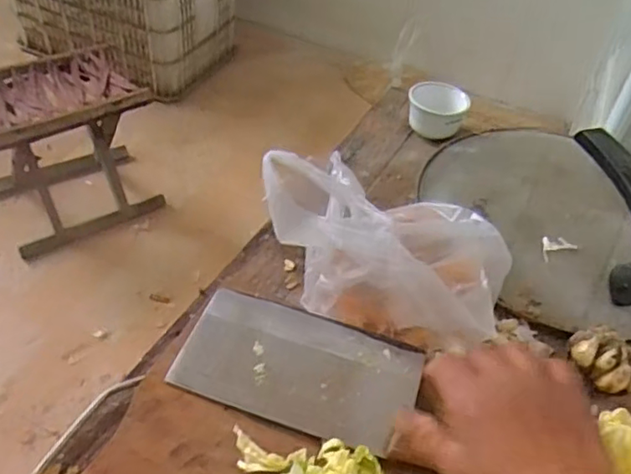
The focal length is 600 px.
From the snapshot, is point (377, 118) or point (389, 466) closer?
point (389, 466)

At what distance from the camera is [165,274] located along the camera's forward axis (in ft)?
3.943

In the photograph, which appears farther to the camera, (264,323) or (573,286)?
(573,286)

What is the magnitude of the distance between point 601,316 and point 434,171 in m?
0.247

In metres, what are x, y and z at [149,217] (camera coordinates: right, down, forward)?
(-0.370, -0.044, 1.342)

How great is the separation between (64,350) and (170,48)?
0.999m

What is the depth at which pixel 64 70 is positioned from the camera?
1324 millimetres

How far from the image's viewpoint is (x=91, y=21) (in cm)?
185.4

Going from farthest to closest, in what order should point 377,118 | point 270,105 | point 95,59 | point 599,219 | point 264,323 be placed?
point 270,105
point 95,59
point 377,118
point 599,219
point 264,323

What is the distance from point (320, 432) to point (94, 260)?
0.901 m

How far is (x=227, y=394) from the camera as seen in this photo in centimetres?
47.2

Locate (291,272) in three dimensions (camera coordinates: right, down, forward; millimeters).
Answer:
(-24, 36, 607)

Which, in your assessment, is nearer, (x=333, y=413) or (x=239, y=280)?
(x=333, y=413)

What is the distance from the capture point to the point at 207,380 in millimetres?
480

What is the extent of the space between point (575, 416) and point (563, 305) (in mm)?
285

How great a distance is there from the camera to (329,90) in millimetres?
1964

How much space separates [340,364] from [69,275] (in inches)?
34.18

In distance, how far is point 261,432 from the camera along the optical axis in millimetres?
447

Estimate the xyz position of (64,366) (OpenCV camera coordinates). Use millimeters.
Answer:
(-423, 218, 1018)

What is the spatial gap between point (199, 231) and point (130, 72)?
0.829 metres

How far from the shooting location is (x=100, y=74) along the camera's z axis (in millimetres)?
1351

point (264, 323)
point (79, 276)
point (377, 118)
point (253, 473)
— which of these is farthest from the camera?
point (79, 276)

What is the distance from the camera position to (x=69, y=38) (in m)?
1.982
